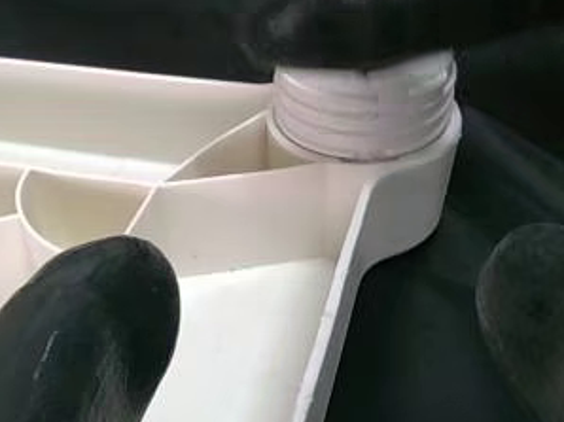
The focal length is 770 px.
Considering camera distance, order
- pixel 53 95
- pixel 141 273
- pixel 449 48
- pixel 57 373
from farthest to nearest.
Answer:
pixel 53 95
pixel 449 48
pixel 141 273
pixel 57 373

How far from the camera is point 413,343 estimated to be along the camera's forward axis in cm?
21.6

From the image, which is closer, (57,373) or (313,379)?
(57,373)

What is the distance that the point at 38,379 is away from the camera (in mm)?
64

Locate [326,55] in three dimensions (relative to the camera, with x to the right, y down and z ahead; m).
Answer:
(0.009, -0.032, 0.161)

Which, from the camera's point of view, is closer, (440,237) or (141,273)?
(141,273)

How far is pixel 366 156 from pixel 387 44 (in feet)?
0.15

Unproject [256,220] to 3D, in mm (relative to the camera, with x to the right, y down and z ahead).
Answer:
(-7, 3, 206)

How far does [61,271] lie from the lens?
8.2 cm

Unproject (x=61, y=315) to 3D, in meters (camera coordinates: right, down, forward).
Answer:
(-0.021, 0.010, 0.073)

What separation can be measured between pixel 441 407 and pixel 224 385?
0.195 ft

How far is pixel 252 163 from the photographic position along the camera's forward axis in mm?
215

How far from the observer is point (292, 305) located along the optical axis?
202 mm

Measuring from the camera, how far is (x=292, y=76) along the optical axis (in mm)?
195

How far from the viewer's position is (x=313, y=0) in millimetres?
156

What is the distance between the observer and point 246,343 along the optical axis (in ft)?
0.63

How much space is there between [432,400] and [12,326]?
151mm

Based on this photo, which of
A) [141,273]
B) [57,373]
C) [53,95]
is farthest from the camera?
[53,95]

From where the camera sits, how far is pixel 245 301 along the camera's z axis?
203 mm

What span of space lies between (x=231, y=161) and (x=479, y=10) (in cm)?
8.2

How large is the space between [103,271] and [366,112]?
11.9cm

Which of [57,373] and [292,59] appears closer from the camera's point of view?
[57,373]

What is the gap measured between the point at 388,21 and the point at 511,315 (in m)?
0.08
